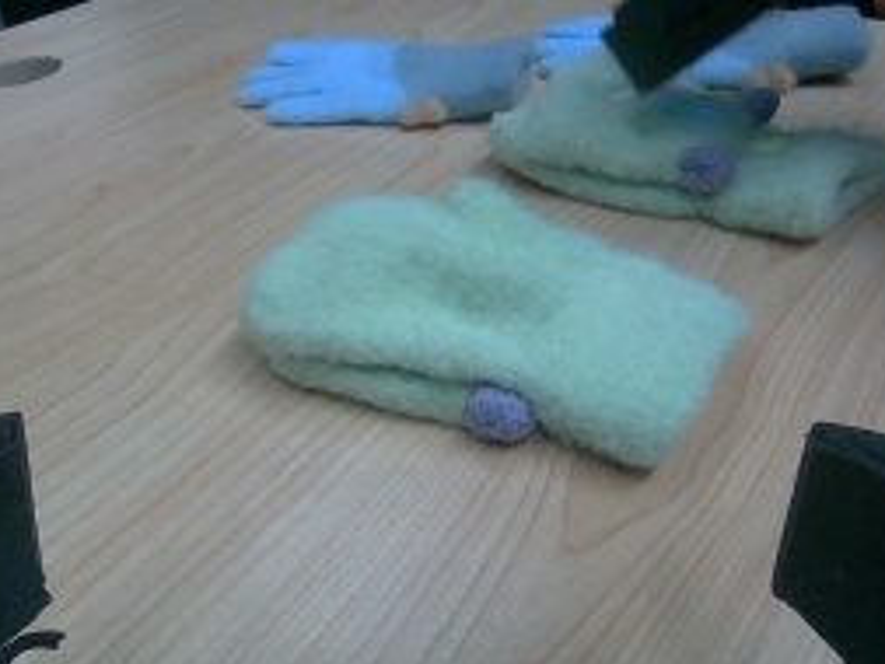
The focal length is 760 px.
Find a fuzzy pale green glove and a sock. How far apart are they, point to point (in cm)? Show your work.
Fuzzy pale green glove: pixel (666, 152), depth ≈ 23.8 cm
Sock: pixel (456, 312), depth ≈ 18.4 cm
Offset in the image plane ≈ 9.5 cm
Depth offset = 23.8 - 18.4 = 5.4 cm
Straight-line distance = sqrt(offset in the image plane^2 + depth offset^2) = sqrt(9.5^2 + 5.4^2) = 10.9 cm
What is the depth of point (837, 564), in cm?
8.0
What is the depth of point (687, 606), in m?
0.140
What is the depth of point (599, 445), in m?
0.162
